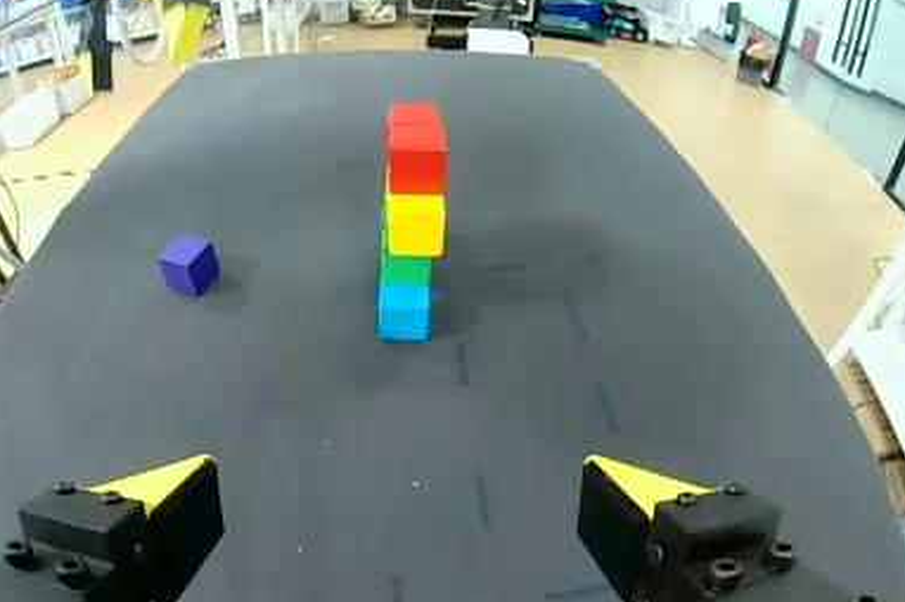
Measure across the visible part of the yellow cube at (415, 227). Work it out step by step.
True size: about 3.2 cm
Endpoints: (415, 195), (415, 254)
Size in pixels = 254 - 195 = 59 px
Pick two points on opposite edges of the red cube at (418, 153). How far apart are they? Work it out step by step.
True size: about 3.7 cm
Endpoints: (418, 126), (418, 193)
Size in pixels = 193 - 126 = 67 px
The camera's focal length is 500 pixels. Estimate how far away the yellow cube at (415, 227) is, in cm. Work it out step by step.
Depth = focal length * true size / size in pixels = 500 * 3.2 / 59 = 27.1 cm
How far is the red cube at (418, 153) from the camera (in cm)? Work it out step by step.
Depth = focal length * true size / size in pixels = 500 * 3.7 / 67 = 27.6 cm
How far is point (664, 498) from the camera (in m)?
0.08
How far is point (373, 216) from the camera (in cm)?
41.0
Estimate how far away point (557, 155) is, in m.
0.50
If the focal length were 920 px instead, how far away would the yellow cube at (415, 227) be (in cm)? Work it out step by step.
Depth = focal length * true size / size in pixels = 920 * 3.2 / 59 = 49.9 cm
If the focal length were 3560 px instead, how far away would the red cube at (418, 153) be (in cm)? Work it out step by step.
Depth = focal length * true size / size in pixels = 3560 * 3.7 / 67 = 196.6 cm
